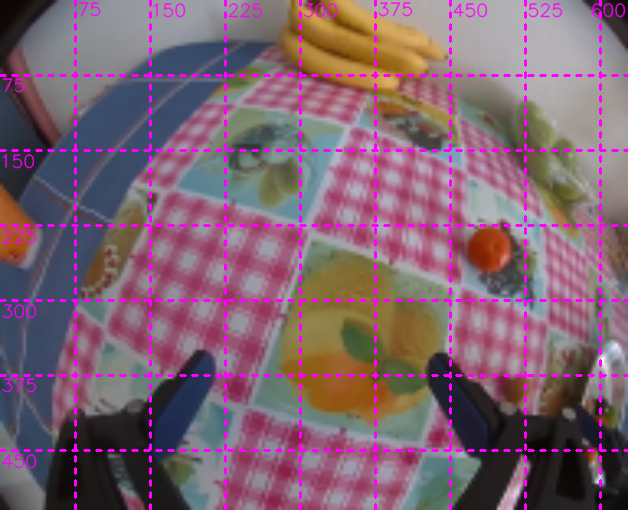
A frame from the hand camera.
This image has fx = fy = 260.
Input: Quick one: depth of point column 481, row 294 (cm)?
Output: 17.4 centimetres
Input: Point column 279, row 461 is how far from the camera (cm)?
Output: 11.9 centimetres
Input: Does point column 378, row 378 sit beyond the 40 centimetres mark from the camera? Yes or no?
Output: no
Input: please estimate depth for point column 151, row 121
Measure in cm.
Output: 22.7 centimetres
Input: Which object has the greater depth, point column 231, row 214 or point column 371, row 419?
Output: point column 231, row 214
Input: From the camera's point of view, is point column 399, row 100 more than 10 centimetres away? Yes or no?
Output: yes
